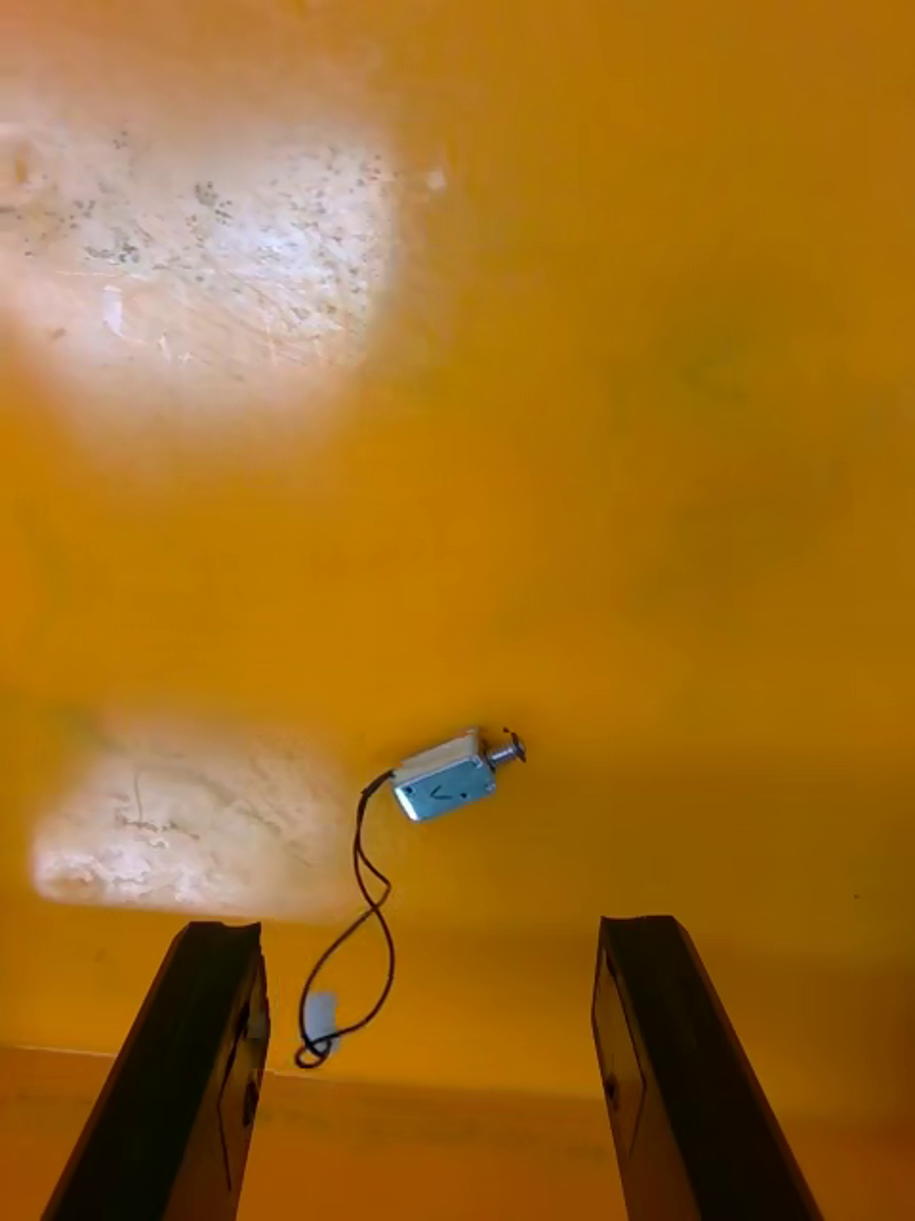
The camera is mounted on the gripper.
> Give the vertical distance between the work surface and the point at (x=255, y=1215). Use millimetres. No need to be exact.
32 mm
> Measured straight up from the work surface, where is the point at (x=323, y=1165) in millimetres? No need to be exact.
20 mm
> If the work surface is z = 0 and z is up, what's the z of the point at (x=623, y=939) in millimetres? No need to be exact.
71 mm
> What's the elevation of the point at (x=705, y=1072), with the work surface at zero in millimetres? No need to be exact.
90 mm
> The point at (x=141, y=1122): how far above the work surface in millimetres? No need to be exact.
98 mm
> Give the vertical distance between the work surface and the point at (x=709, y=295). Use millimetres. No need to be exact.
0 mm
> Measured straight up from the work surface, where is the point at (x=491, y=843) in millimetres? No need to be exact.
0 mm
